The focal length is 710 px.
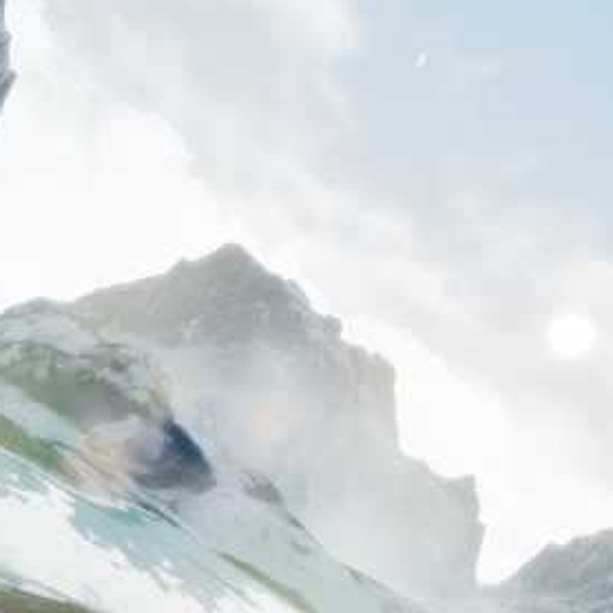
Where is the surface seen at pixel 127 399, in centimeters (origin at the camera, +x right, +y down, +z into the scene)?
(-1045, 544, 3946)

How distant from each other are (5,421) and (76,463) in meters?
4.32

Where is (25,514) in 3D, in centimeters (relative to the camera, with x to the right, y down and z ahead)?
(-641, 471, 1479)

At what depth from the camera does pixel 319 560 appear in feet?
117

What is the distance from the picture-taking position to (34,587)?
9524 mm

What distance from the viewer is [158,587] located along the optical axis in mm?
16368

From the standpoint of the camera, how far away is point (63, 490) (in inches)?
774

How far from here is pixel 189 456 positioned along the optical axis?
37940mm

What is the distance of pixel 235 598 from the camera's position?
21015 mm

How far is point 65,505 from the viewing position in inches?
718

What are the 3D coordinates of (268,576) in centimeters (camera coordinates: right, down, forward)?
(-168, 1183, 2942)

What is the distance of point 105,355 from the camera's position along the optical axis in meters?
42.2

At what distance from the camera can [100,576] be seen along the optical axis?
45.2 feet
